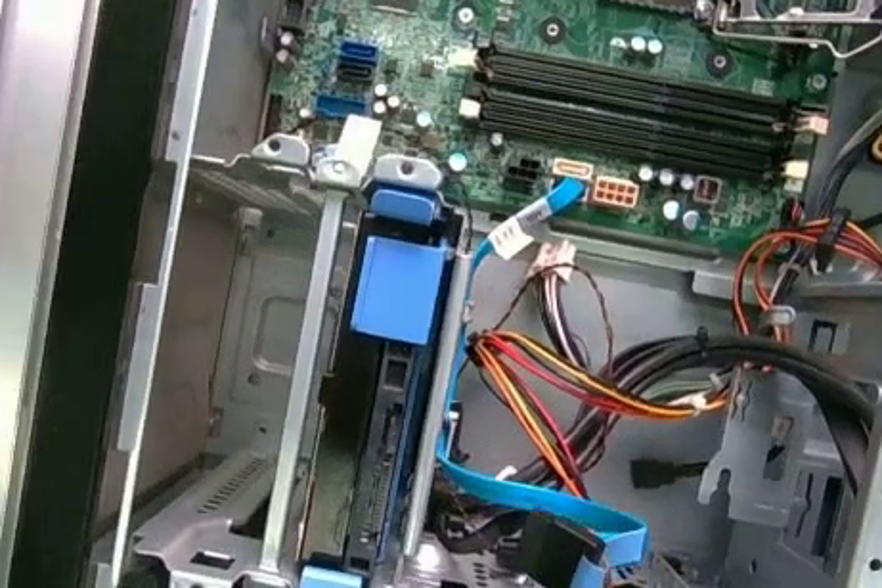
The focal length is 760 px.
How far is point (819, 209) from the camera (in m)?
0.326
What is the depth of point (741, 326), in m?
0.327
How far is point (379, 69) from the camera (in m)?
0.339
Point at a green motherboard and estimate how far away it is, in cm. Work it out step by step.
Pixel: (525, 41)
Endpoints: (276, 60), (831, 60)
Size in pixels = 831 - 276 = 555 px
Real size ≈ 24.4 cm
Depth = focal length · real size / size in pixels = 760 · 24.4 / 555 = 33.4 cm
